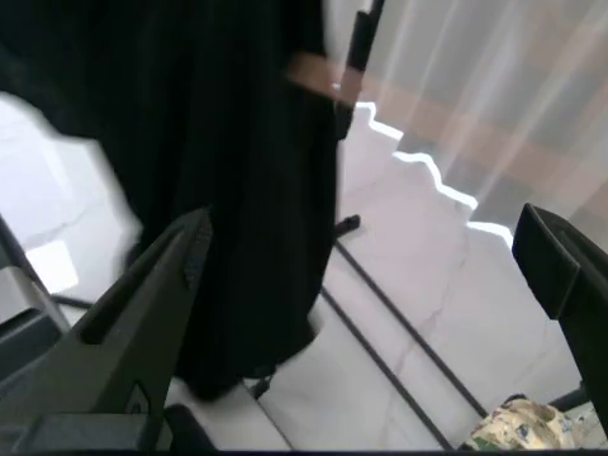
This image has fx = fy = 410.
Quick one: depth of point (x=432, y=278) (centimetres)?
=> 130.7 cm.
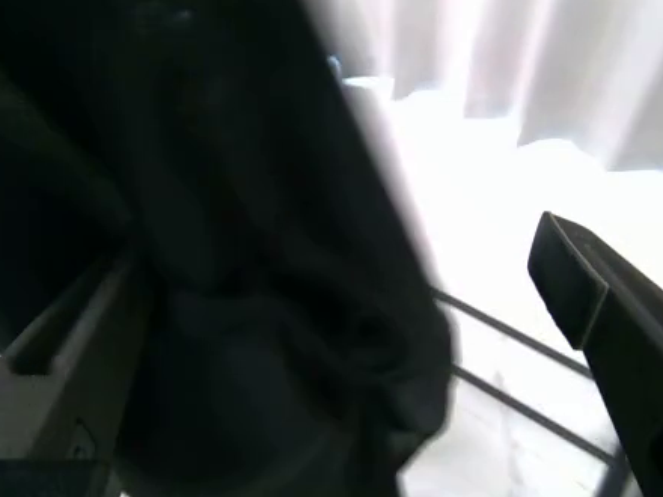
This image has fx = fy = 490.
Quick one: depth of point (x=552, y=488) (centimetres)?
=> 92.1 cm.
